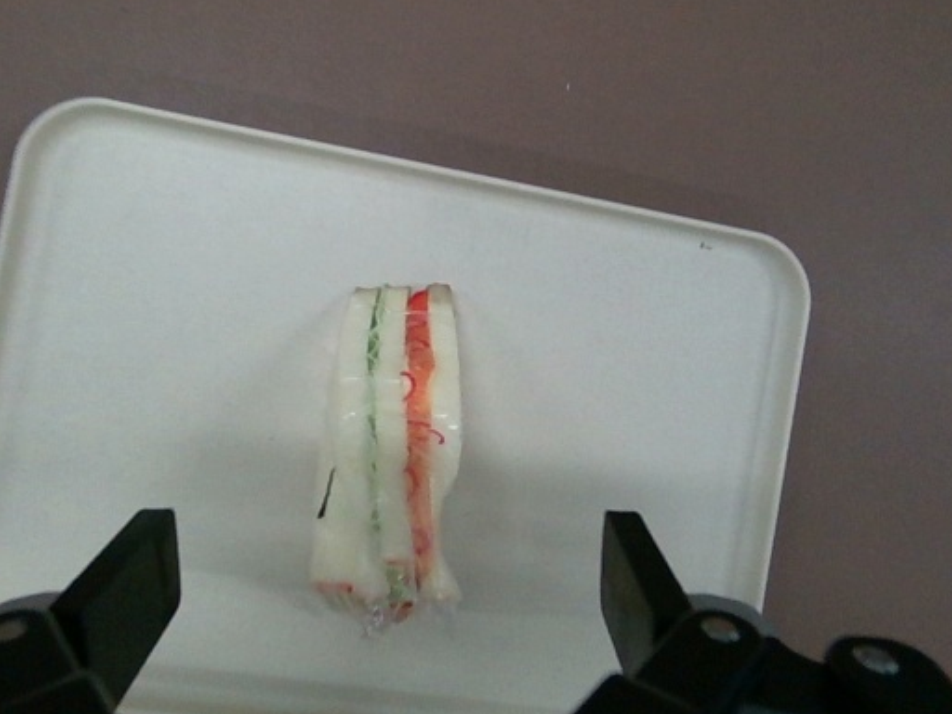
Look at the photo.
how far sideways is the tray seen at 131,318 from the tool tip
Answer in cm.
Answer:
Looks like 13.1 centimetres left.
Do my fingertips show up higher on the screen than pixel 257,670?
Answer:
Yes.
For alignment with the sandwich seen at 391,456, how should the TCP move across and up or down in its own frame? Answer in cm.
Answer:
Shift 0.9 centimetres left and 2.5 centimetres down.
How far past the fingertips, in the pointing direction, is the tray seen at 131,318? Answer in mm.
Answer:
About 167 millimetres, forward only.
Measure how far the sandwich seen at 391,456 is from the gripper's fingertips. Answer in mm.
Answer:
Looks like 102 millimetres.
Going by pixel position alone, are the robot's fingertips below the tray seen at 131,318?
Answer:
Yes.
